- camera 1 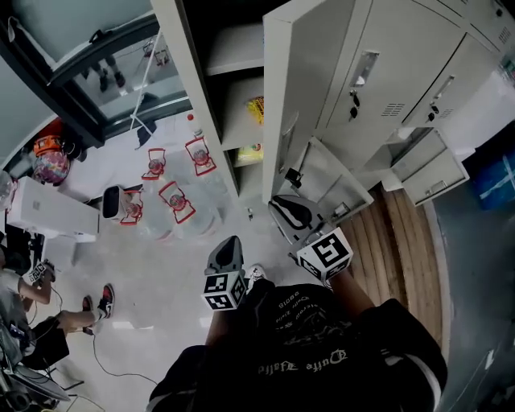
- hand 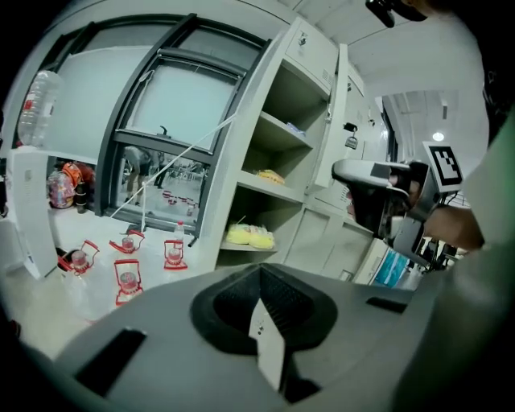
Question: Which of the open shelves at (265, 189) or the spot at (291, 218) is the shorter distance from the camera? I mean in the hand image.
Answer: the open shelves at (265, 189)

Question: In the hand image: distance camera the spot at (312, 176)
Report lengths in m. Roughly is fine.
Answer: ~0.40 m

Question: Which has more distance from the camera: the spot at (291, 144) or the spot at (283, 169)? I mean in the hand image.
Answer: the spot at (283, 169)

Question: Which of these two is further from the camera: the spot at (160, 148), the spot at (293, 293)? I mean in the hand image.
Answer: the spot at (160, 148)

